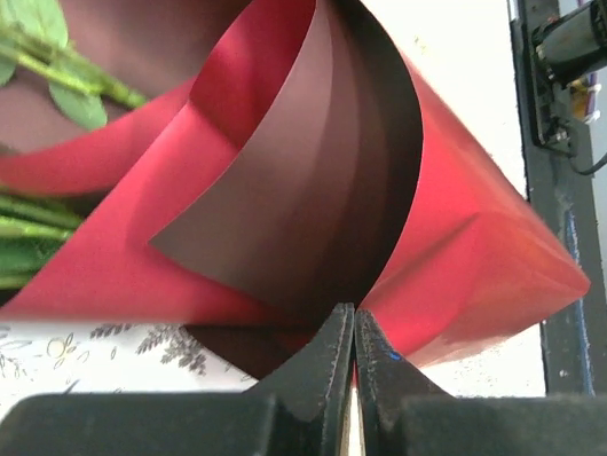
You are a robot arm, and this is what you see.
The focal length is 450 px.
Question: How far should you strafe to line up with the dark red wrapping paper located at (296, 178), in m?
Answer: Estimate: 0.022 meters left.

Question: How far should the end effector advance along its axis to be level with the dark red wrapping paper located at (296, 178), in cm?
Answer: Estimated 4.9 centimeters.

